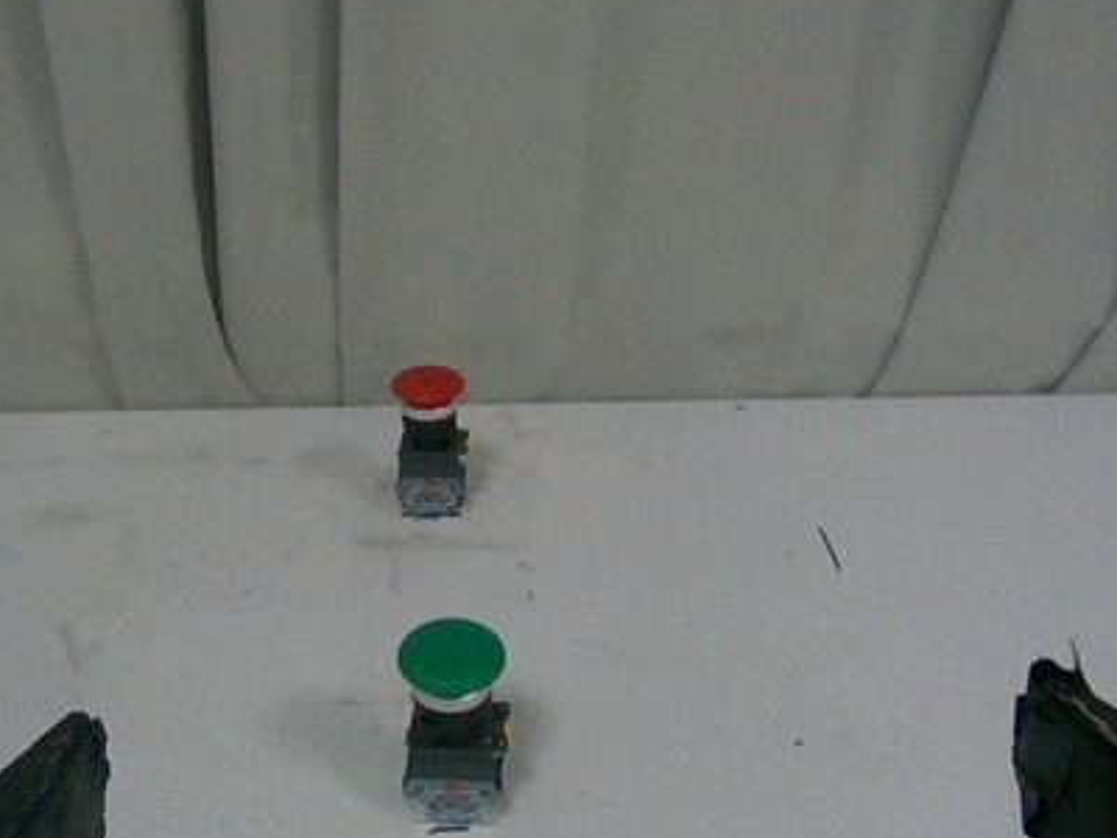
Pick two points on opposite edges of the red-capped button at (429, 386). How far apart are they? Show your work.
Real size ≈ 3.7 cm
Edge pixels: (392, 386), (464, 386)
Size in pixels = 464 − 392 = 72 px
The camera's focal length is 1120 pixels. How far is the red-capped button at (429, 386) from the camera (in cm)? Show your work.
Distance from the camera = focal length × real size / size in pixels = 1120 × 3.7 / 72 = 57.6 cm
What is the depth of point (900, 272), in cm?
63.5
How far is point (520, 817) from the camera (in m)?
0.42
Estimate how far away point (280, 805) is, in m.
0.43
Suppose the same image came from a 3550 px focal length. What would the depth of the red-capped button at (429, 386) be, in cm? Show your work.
Distance from the camera = focal length × real size / size in pixels = 3550 × 3.7 / 72 = 182.4 cm
